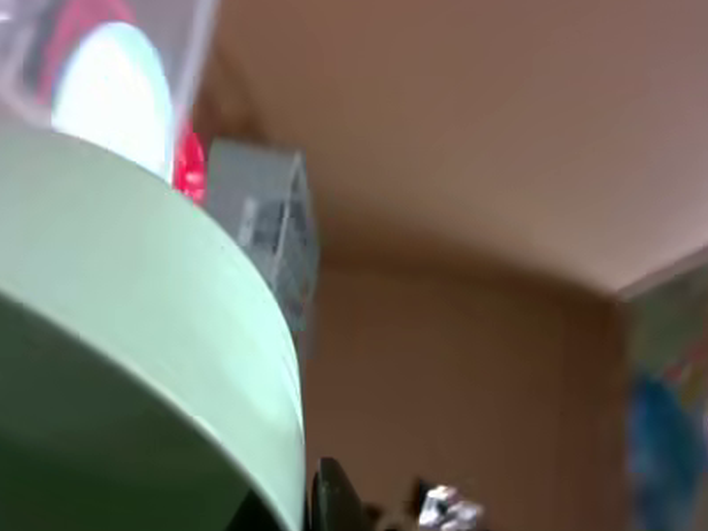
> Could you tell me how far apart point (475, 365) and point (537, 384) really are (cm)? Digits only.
12.4
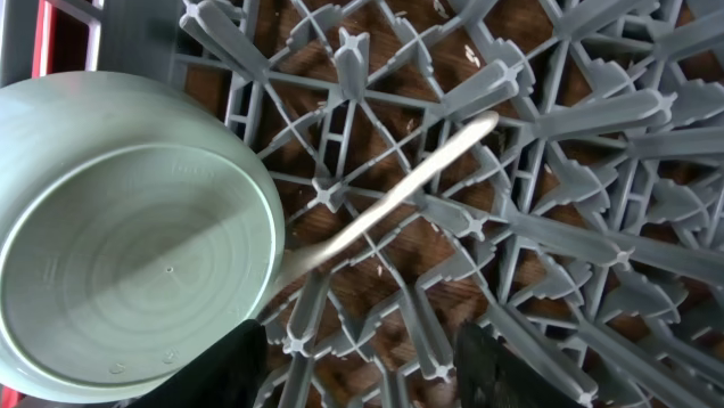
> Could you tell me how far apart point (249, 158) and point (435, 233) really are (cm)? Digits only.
12.5
